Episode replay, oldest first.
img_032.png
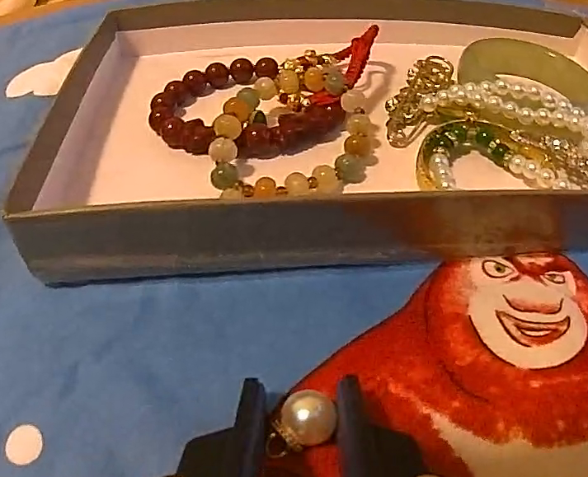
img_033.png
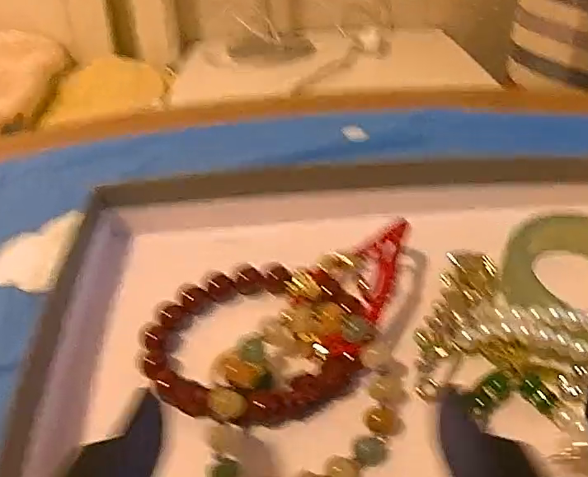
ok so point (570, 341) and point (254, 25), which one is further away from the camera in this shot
Point (254, 25).
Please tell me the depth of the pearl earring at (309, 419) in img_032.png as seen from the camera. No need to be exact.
5 in.
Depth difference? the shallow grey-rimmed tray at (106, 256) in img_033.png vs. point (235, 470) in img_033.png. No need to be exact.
3 in.
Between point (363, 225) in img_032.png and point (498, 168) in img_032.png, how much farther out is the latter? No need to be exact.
2 in.
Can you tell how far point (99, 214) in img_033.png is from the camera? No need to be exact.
9 in.
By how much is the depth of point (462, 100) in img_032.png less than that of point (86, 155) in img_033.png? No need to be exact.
4 in.
